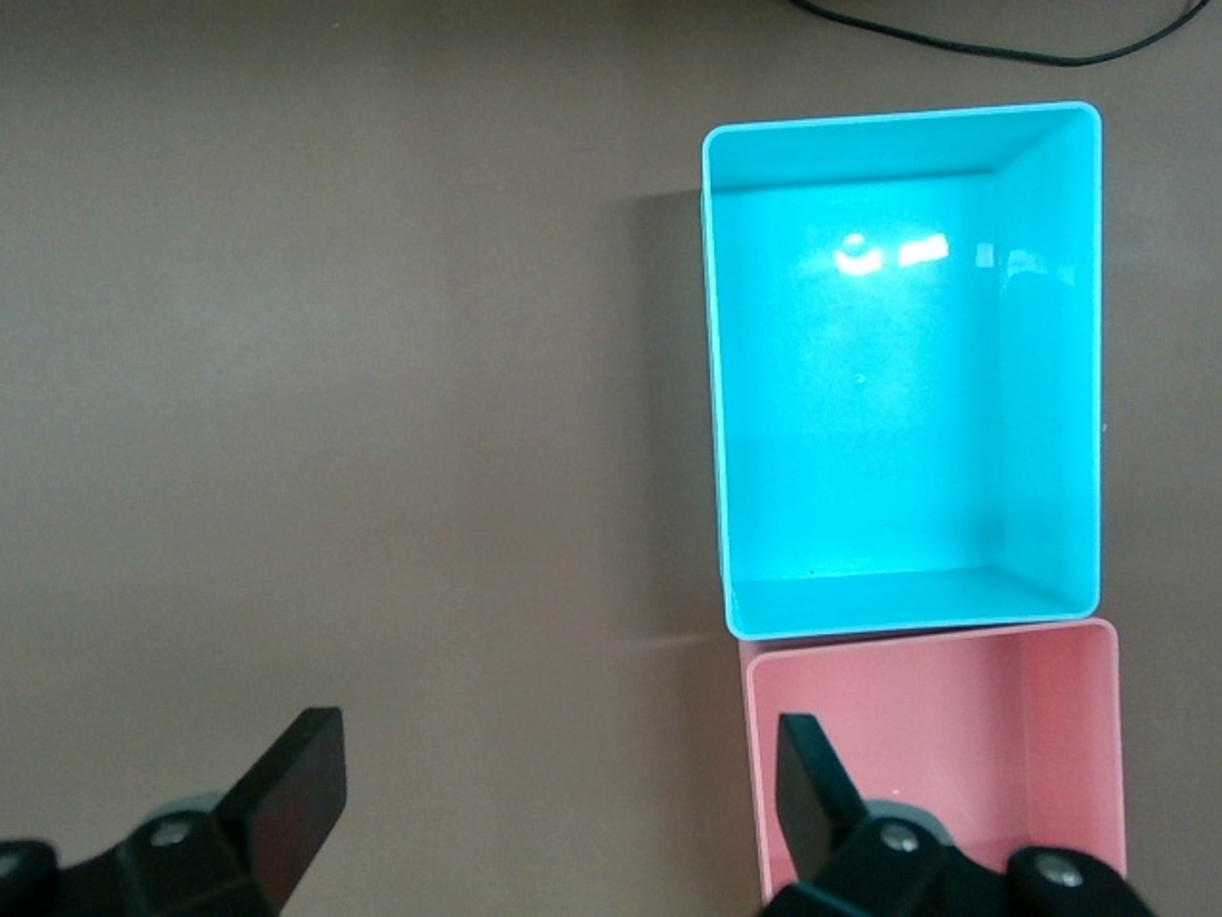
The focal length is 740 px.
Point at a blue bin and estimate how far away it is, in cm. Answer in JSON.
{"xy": [902, 262], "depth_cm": 54.6}
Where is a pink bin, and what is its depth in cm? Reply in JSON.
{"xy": [978, 726], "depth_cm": 57.1}
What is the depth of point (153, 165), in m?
0.547
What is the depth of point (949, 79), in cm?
53.2
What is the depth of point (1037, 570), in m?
0.525
